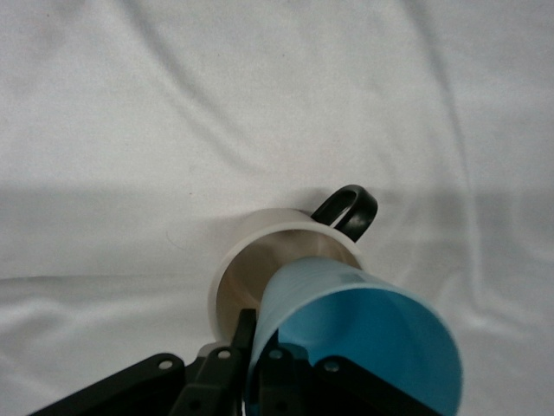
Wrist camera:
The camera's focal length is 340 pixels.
**If the mug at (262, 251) and the black loop handle were packed in a box in reverse order from how the photo shows them, which side would the mug be on, right or left?
A. left
B. right**
B. right

**If the black loop handle and the mug were accidentally swapped, on which side of the black loop handle would the mug then be, right or left?
A. left
B. right**
B. right

